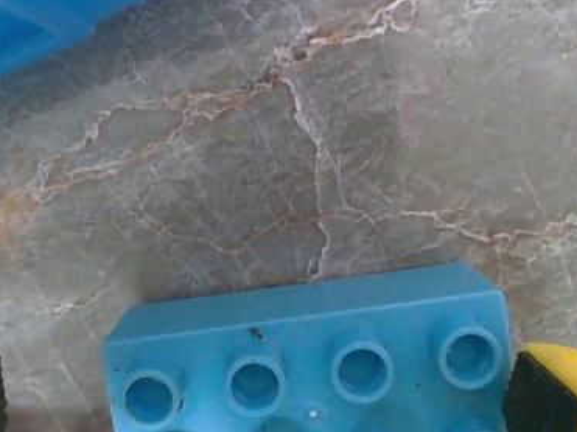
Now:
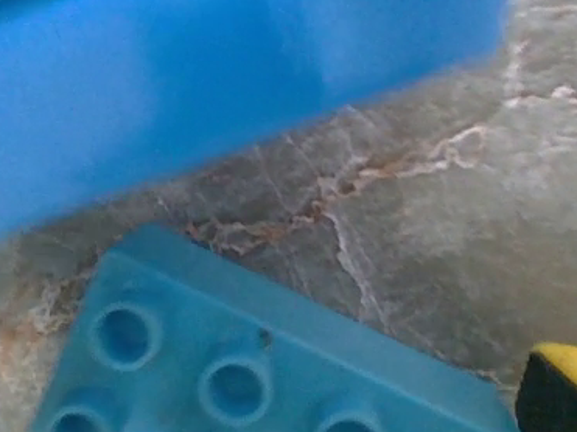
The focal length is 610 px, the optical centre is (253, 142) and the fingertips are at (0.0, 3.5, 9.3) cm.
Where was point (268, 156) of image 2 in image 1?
[230, 31]
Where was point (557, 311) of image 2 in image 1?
[486, 154]
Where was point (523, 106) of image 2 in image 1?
out of view
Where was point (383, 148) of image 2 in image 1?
[328, 18]
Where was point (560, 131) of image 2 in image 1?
out of view
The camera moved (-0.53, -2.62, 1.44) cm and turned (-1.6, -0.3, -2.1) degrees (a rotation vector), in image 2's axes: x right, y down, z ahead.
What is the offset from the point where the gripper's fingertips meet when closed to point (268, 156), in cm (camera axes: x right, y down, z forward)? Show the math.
Match in image 1: (230, 31)
Lens distortion: small
Without the rotation = (230, 31) rotated by (1.6, 0.3, 2.1) degrees = (237, 13)
Disparity in y = 13 - 156 = -143 px
Pixels from centre = 13 - 142 = -129 px
Depth = (focal length × move down - pixels from centre × move ahead) / disparity = (610 × (-2.62) - (-129) × 1.44) / (-143) = (-1598.2 - (-185.76)) / (-143) = -1412.44 / (-143) = 9.9 cm
Right of the camera = (x - centre x) × depth / focal length = (268 - 253) × 9.9 / 610 = 0.2 cm
Down from the camera = (y - centre y) × depth / focal length = (156 - 142) × 9.9 / 610 = 0.2 cm
From the fingertips = (right, down, depth) - fingertips = (0.2, 0.2, 9.9) - (0.0, 3.5, 9.3) = (0.2, -3.3, 0.6) cm
Between the fingers? no
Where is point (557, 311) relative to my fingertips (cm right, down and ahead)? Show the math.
Match in image 1: (486, 154)
Lens distortion: small
Without the rotation = (486, 154) rotated by (1.6, 0.3, 2.1) degrees = (489, 146)
Disparity in y = 146 - 311 = -165 px
Pixels from centre = 146 - 142 = 4 px
Depth = (focal length × move down - pixels from centre × move ahead) / disparity = (610 × (-2.62) - 4 × 1.44) / (-165) = (-1598.2 - 5.76) / (-165) = -1603.96 / (-165) = 9.7 cm
Right of the camera = (x - centre x) × depth / focal length = (557 - 253) × 9.7 / 610 = 4.8 cm
Down from the camera = (y - centre y) × depth / focal length = (311 - 142) × 9.7 / 610 = 2.7 cm
From the fingertips = (right, down, depth) - fingertips = (4.8, 2.7, 9.7) - (0.0, 3.5, 9.3) = (4.8, -0.8, 0.4) cm
Between the fingers? maybe
